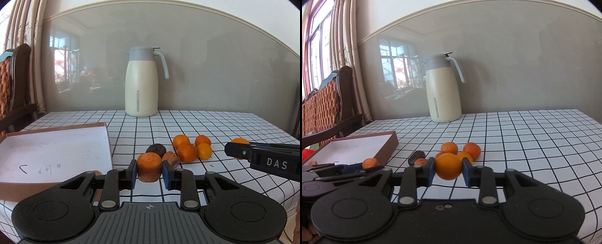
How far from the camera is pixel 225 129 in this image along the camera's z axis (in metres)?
0.443

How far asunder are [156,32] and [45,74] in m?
0.612

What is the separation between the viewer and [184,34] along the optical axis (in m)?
0.533

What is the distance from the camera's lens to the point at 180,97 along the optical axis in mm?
644

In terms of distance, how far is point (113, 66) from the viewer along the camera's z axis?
57.9 cm

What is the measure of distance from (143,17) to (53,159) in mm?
660

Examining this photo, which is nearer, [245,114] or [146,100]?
[146,100]

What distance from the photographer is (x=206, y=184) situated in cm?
8.6

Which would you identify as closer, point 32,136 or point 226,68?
point 32,136

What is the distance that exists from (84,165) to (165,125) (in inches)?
11.60

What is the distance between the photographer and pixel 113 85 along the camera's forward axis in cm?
61.2

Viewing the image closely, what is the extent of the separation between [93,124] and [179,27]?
0.572 metres

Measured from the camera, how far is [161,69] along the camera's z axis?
1.903 ft

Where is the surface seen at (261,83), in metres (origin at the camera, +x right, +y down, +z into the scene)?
(0.682, -0.282, 0.623)

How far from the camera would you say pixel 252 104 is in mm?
671

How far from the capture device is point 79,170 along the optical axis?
0.235 meters

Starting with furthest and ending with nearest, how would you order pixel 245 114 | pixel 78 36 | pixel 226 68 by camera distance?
pixel 245 114 → pixel 226 68 → pixel 78 36

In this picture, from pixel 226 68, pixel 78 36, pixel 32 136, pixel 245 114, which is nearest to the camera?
pixel 32 136

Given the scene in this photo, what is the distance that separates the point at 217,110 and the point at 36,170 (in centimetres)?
77.4

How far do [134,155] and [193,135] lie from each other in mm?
192

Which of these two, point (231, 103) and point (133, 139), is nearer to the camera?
point (133, 139)

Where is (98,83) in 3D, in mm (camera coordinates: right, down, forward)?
(-241, -215, 602)

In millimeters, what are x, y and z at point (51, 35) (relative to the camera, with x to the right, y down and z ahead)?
(-528, -499, 475)
